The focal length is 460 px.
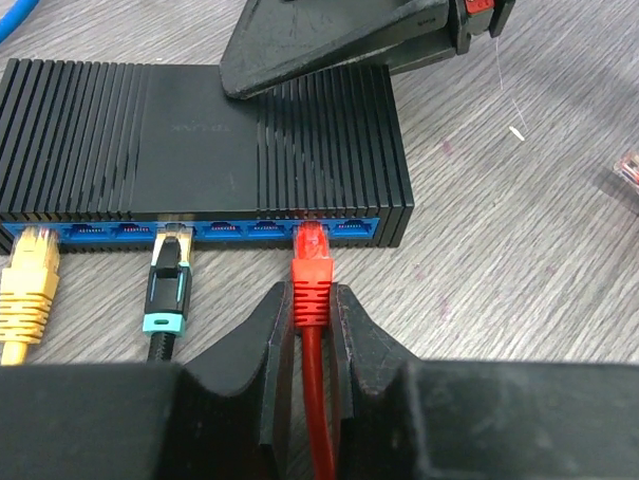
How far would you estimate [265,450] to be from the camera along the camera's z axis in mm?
72

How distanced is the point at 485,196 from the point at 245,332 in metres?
0.124

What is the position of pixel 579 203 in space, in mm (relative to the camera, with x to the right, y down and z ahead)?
(107, -15, 187)

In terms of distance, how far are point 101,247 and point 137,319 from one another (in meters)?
0.028

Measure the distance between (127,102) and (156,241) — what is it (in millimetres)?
52

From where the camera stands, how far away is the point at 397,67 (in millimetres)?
179

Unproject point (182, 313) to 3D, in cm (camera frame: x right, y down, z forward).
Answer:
(-4.1, 2.2, 13.7)

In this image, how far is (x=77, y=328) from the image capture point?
0.145 metres

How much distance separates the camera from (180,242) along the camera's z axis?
145 mm

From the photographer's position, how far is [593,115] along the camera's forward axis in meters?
0.212

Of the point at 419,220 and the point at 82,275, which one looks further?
the point at 419,220

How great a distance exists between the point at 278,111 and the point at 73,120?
0.068 meters

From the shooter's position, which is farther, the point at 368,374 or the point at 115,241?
the point at 115,241

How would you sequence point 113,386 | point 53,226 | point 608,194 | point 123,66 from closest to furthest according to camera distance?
point 113,386, point 53,226, point 123,66, point 608,194

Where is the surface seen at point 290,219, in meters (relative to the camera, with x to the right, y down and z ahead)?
(-0.009, -0.007, 0.148)

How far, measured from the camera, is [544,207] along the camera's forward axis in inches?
7.26

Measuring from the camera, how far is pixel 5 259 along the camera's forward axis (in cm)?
15.5

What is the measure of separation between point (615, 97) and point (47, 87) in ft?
0.811

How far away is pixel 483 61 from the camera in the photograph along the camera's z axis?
22.5 centimetres

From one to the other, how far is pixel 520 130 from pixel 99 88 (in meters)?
0.173

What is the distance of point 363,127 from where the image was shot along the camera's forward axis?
16.2 centimetres

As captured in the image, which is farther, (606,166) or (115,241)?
(606,166)

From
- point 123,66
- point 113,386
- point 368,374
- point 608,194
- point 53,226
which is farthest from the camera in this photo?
point 608,194
